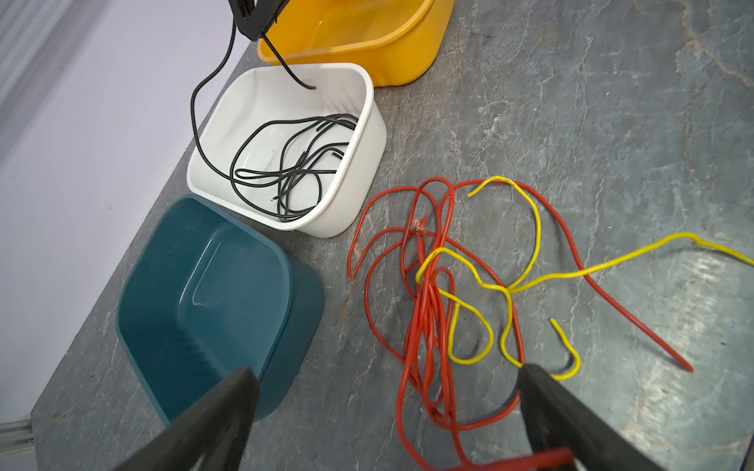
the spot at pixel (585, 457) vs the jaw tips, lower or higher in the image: Lower
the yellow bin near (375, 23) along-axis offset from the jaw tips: 38 cm
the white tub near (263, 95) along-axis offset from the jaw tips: 34 cm
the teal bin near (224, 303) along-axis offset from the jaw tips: 19 cm
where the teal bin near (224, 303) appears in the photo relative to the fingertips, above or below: Above
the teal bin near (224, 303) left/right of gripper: Left
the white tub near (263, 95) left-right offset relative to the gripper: Left by 16 cm
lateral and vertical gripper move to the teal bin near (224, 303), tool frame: Left by 19 cm / down by 13 cm
